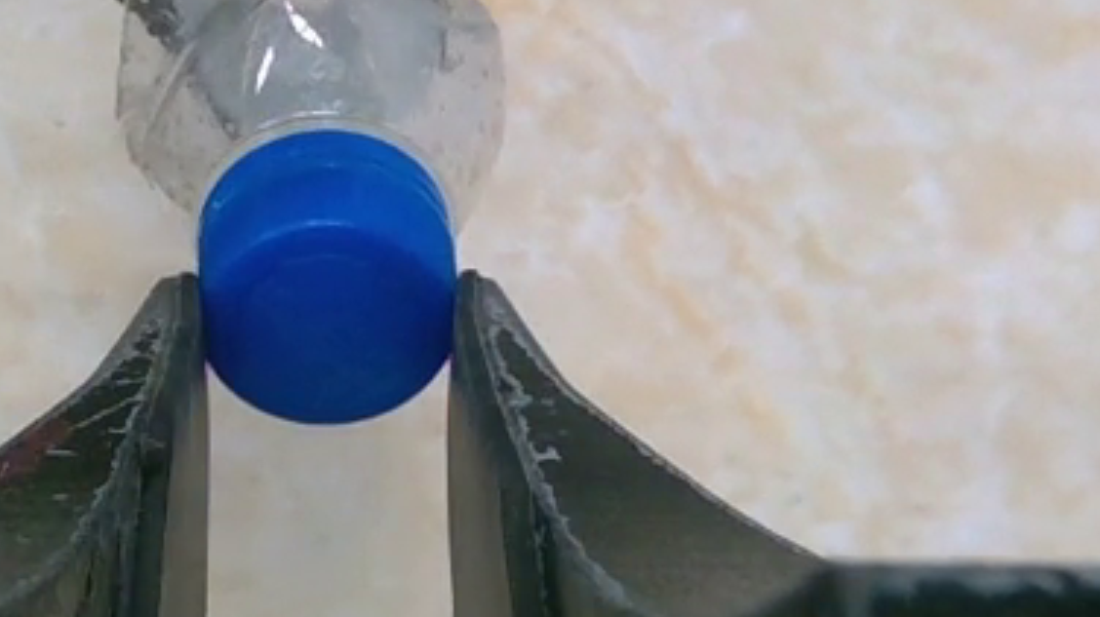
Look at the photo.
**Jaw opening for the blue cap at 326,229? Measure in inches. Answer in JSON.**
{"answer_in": 1.1}

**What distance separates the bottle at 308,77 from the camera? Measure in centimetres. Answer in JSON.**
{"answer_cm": 16.4}

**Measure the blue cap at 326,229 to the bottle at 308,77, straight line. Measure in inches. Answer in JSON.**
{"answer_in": 1.3}

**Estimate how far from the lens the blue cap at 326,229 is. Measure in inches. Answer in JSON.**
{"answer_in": 5.4}

